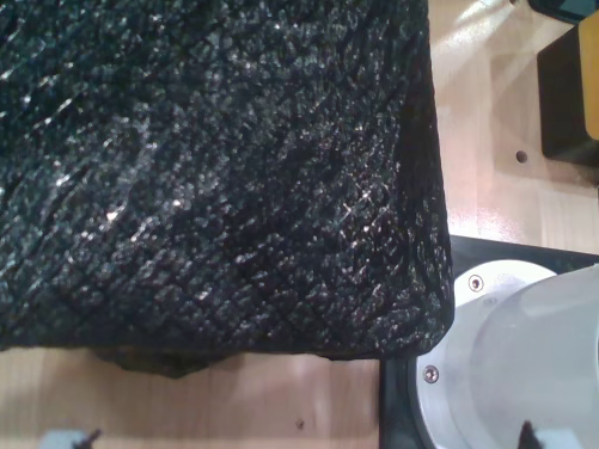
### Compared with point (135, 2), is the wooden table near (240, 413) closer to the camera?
No.

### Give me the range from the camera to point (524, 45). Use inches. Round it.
17 inches.

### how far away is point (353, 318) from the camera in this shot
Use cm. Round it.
24 centimeters.

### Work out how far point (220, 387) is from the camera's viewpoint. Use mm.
322 millimeters.

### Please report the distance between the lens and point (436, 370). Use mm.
343 millimeters.

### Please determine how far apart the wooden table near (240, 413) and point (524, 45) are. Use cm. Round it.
27 centimeters.

